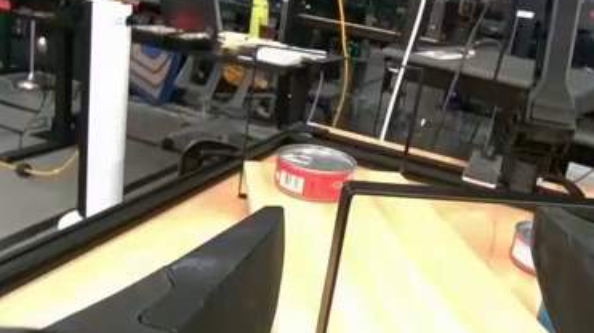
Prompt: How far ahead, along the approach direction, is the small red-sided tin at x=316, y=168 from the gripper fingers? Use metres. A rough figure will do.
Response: 0.39

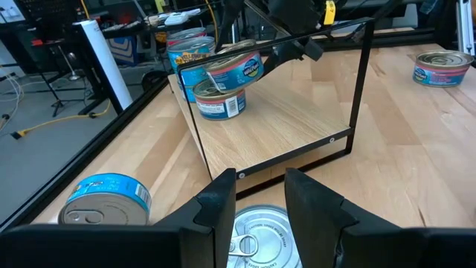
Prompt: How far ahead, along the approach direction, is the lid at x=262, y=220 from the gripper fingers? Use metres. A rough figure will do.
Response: 0.13

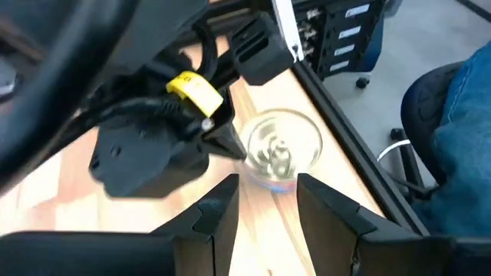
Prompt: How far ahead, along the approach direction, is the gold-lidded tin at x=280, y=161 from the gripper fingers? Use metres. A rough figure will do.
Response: 0.13

